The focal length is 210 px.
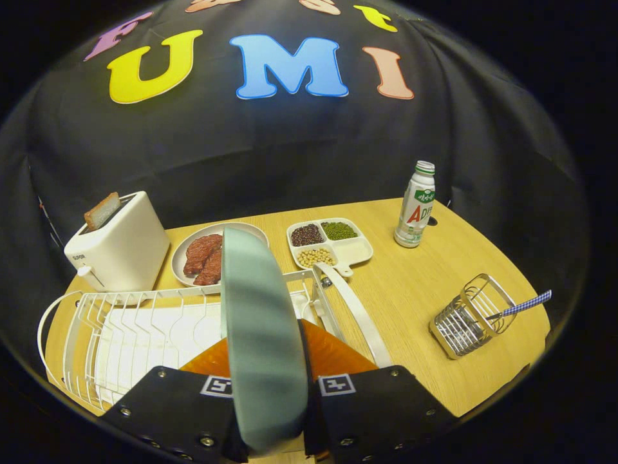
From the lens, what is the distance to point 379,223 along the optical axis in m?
0.49

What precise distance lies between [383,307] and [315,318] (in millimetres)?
106

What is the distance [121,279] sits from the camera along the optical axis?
0.22 meters

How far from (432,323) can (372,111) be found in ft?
2.33

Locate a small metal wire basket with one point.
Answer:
[469,319]

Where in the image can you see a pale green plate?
(260, 328)

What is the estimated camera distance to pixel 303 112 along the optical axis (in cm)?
53.5

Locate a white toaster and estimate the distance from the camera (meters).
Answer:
(118, 248), 0.221 meters

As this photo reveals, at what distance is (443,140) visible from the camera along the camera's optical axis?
2.252 ft

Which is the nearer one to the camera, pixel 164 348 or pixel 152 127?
pixel 164 348

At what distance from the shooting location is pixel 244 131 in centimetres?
51.0

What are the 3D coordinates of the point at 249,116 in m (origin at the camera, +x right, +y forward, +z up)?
(-0.153, 0.492, 0.373)

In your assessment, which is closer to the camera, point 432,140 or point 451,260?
point 451,260

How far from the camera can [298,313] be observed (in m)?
0.28

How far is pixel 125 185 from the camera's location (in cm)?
44.6

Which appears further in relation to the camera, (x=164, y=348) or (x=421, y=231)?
(x=421, y=231)

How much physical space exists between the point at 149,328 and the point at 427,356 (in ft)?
1.30

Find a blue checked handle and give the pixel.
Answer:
[524,305]

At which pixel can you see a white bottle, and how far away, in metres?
(416,206), 0.353 metres

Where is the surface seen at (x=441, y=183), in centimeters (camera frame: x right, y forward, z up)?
(60.4, 78.8, 25.2)

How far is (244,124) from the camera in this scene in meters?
0.50

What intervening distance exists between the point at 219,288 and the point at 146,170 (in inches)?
20.45

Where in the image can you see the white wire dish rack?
(121, 328)
